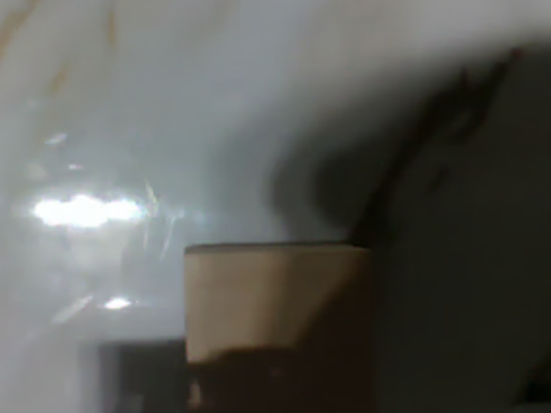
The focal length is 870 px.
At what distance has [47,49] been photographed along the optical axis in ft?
0.92

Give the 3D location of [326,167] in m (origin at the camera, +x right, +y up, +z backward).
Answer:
(0.017, 0.013, -0.291)

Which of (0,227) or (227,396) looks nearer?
(227,396)

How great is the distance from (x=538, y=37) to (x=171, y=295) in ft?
0.48

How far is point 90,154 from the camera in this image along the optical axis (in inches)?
11.11

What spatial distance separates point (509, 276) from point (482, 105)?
0.185 ft

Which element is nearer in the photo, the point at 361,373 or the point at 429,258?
the point at 361,373

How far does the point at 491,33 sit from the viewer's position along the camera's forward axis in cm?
29.8

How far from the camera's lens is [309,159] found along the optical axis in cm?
29.0

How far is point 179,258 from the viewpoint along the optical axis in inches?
11.19

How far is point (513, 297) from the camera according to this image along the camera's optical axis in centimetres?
29.6

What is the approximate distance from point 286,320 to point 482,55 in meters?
0.12

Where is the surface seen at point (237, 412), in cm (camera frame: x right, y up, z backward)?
(-1.0, -5.6, -23.9)

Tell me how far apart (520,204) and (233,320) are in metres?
0.11

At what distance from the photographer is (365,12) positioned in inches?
11.58

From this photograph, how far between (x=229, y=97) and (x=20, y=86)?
0.226 ft

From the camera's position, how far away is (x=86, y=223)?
0.923 feet

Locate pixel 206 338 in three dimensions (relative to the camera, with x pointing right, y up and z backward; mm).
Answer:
(-19, -36, -237)

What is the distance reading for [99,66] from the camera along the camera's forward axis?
0.930 ft
